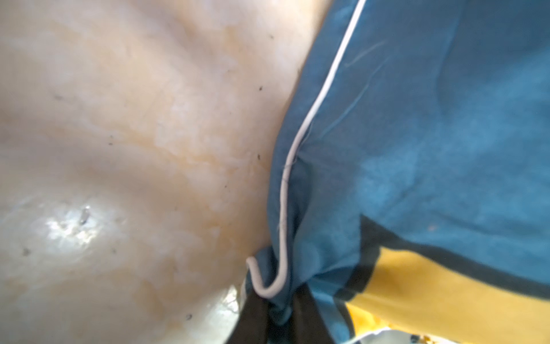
Range to the spot at (93, 100)? In centimeters, please.
=> Depth: 7.0 centimetres.
Work out which of the spot at (83, 107) and the spot at (250, 269) is closer to the camera.
=> The spot at (83, 107) is nearer the lens.
Please report the distance between the lens and the white piping seen at (267, 294). In centimeters, please.
=> It's roughly 7.4 centimetres from the lens.
Quick check: how far is the white piping seen at (267, 294) from the spot at (93, 100)? In centimeters, please.
=> Estimated: 9.3 centimetres.
I'm checking: the spot at (110, 308) further than 6 centimetres from the camera?
=> yep
In three-dimensional space, how far apart are the spot at (146, 152) and the spot at (110, 308)? In centimeters, please.
=> I get 6.2 centimetres.
